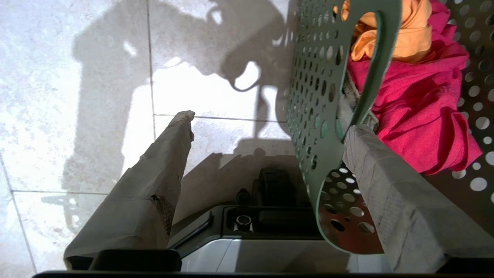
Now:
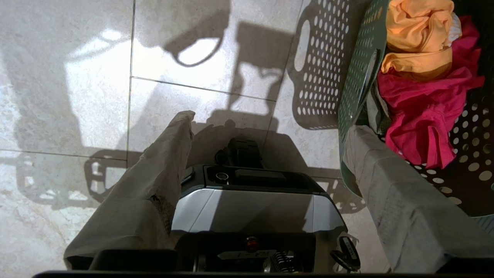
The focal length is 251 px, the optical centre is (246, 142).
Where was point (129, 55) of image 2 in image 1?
[150, 93]
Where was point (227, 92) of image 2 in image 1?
[253, 120]
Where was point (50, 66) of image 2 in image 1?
[82, 114]
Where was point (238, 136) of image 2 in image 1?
[269, 165]
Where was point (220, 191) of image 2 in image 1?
[239, 242]
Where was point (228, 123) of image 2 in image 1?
[257, 152]
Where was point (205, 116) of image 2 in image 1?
[232, 147]
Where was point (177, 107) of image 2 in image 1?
[202, 139]
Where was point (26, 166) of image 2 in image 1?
[71, 206]
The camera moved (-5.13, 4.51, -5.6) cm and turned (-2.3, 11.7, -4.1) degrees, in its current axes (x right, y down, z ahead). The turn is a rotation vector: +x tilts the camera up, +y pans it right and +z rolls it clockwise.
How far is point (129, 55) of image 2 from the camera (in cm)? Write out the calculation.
Match in image 1: (150, 93)
Lens distortion: small
Without the rotation = (150, 93) rotated by (2.3, -11.7, 4.1) degrees = (89, 67)
Shift in x = 89 − 129 = -40 px
Pixels from centre = 89 − 246 = -157 px
Depth = (focal length × move right − pixels from centre × move ahead) / shift = (251 × (-5.13) − (-157) × (-5.6)) / (-40) = (-1287.63 − 879.2) / (-40) = -2166.83 / (-40) = 54.2 cm
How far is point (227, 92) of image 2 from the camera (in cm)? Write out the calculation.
Match in image 1: (253, 120)
Lens distortion: small
Without the rotation = (253, 120) rotated by (2.3, -11.7, 4.1) degrees = (203, 108)
Shift in x = 203 − 227 = -24 px
Pixels from centre = 203 − 246 = -43 px
Depth = (focal length × move right − pixels from centre × move ahead) / shift = (251 × (-5.13) − (-43) × (-5.6)) / (-24) = (-1287.63 − 240.8) / (-24) = -1528.43 / (-24) = 63.7 cm
